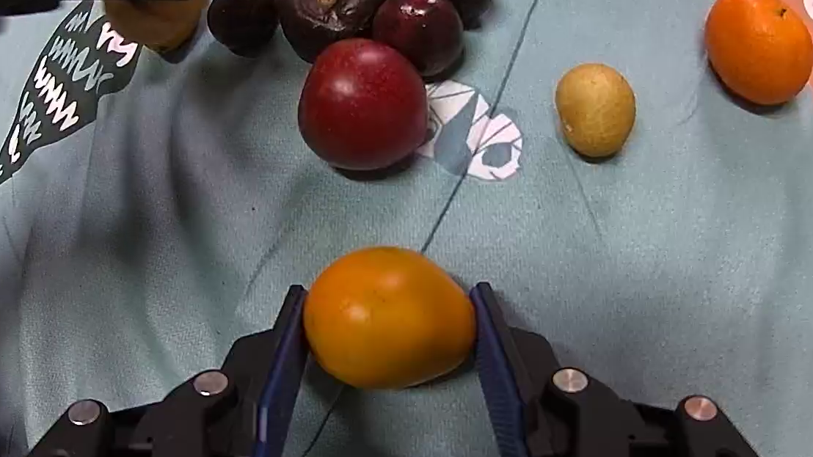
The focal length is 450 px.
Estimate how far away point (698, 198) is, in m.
0.119
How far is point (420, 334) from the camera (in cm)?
9.6
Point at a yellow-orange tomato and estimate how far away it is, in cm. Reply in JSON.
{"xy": [388, 317], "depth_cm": 9.6}
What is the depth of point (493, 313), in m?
0.102
